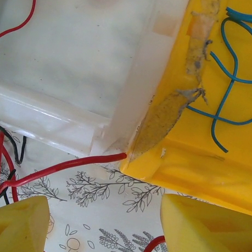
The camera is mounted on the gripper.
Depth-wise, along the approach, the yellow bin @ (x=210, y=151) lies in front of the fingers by 4cm.
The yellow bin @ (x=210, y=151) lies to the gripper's right.
